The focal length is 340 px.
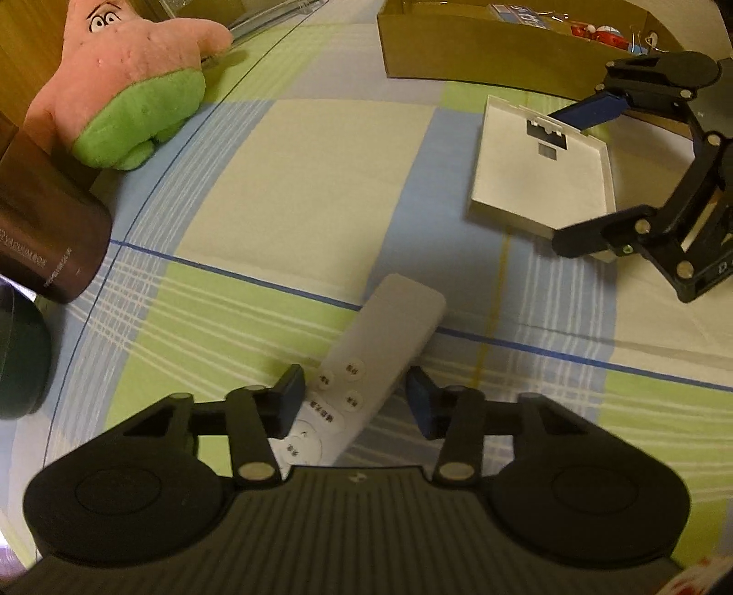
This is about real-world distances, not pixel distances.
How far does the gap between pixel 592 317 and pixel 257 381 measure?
18.6 centimetres

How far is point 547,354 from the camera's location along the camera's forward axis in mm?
153

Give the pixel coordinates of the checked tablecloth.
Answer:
(321, 183)

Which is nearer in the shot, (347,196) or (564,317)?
(564,317)

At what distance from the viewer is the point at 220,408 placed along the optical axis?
0.090m

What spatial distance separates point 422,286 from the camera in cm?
16.1

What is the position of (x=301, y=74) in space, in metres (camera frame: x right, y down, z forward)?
(-0.054, -0.212, 0.285)

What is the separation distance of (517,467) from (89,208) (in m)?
0.338

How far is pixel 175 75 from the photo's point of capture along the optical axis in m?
0.233

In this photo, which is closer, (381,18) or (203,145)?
(381,18)

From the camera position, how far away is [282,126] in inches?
10.01

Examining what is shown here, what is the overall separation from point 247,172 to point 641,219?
249mm

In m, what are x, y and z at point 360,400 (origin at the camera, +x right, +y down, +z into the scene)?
(0.002, 0.048, 0.146)

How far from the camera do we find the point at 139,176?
0.272 metres

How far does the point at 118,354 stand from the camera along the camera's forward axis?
199 millimetres

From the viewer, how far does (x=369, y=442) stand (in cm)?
15.4

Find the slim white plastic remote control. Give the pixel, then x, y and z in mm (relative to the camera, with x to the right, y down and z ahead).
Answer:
[367, 375], at (5, 38, 149)

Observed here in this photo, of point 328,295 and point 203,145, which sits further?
point 203,145

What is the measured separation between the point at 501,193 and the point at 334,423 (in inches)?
5.29
